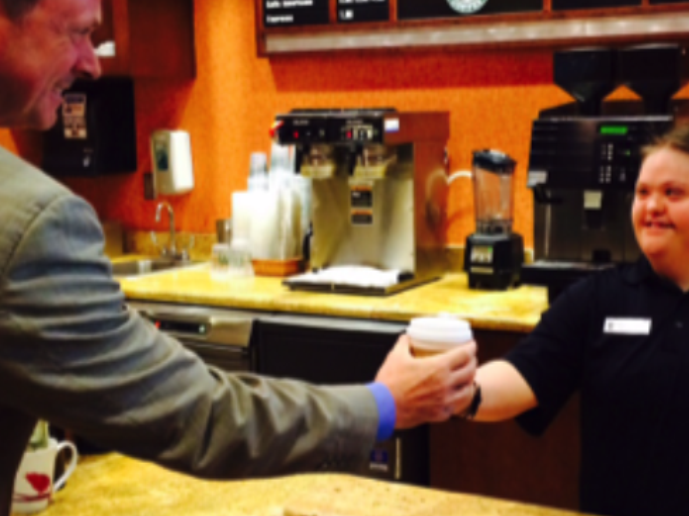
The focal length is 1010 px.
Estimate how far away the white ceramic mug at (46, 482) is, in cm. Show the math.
Edge pixels: (54, 438), (25, 514)
Actual span ≈ 12.5 cm
Span in pixels = √((54 − 25)² + (514 − 438)²) = 81 px
Distance = focal length × actual span / span in pixels = 1010 × 12.5 / 81 = 155.9 cm
